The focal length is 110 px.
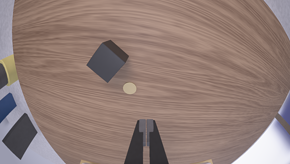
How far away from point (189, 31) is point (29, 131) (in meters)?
2.852

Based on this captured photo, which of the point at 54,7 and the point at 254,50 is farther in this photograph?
the point at 254,50

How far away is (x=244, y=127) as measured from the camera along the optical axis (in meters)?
0.266

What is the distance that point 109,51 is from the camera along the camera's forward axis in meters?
0.118

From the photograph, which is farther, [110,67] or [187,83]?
[187,83]

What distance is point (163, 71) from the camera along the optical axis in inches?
6.65

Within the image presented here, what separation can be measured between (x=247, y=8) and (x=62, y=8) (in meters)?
0.326

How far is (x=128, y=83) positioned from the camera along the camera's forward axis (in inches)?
6.89

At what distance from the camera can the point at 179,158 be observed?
31.0cm

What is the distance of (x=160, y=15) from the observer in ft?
0.433

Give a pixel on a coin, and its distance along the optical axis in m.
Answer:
(129, 87), 0.178 m

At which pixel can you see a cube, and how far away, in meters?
(107, 60), 0.123 meters

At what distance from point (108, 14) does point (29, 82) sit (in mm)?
258

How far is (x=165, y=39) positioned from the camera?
0.147 m

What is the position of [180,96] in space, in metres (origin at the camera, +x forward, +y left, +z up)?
(0.190, -0.063, -0.025)

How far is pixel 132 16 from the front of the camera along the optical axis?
13.2 centimetres

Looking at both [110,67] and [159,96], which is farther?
[159,96]

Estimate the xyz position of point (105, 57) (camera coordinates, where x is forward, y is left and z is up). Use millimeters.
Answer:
(121, 45, 28)

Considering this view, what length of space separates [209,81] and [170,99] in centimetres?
7.9
